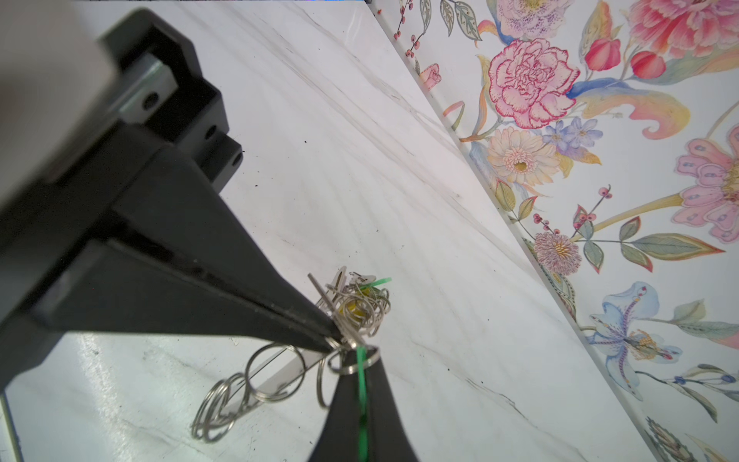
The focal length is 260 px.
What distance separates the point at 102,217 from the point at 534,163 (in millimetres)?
603

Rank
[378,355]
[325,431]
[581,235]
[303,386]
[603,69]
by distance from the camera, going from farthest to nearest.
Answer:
[581,235] > [603,69] > [303,386] > [378,355] > [325,431]

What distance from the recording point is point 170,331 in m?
0.07

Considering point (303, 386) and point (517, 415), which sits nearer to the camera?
point (303, 386)

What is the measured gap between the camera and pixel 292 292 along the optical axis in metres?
0.09

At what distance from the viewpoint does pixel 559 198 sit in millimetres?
486

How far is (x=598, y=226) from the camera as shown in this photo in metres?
0.45

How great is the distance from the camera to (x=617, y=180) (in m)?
0.41

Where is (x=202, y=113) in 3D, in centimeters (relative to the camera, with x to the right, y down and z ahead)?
(-5.7, -3.6, 9.4)

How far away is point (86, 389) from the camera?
0.25 m

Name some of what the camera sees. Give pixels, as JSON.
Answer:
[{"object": "keys", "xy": [355, 304]}]

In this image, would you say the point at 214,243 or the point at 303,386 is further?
the point at 303,386

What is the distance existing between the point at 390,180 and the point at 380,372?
41.5cm

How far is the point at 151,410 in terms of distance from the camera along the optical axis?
26.4 centimetres

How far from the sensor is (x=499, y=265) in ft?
1.63

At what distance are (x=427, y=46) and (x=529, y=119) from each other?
0.926ft

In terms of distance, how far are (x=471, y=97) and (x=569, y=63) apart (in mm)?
175

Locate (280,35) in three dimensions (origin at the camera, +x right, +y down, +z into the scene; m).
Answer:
(-0.155, -0.331, 0.502)
